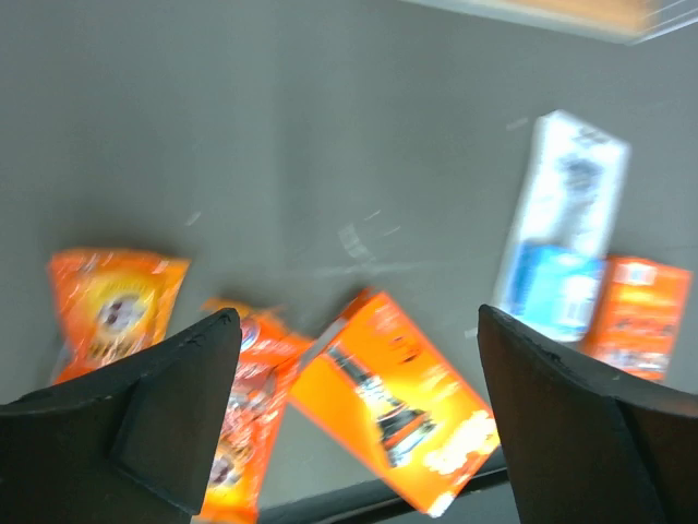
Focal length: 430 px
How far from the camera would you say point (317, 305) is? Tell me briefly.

Approximately 12.7 inches.

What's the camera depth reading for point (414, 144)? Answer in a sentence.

That's 13.1 inches.

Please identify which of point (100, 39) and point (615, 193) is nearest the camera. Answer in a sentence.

I'd say point (100, 39).

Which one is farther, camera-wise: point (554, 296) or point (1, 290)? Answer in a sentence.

My answer is point (554, 296).

